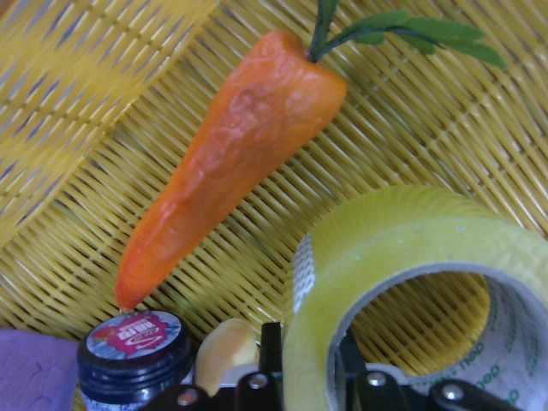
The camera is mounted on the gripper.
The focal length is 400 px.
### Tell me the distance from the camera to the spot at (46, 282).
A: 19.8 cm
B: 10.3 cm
A

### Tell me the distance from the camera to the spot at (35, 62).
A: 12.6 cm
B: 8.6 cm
A

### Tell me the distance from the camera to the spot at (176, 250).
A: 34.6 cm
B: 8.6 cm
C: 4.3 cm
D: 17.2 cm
D

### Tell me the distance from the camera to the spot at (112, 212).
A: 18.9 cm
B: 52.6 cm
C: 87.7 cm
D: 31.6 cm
A

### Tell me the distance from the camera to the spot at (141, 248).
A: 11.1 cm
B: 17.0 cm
B

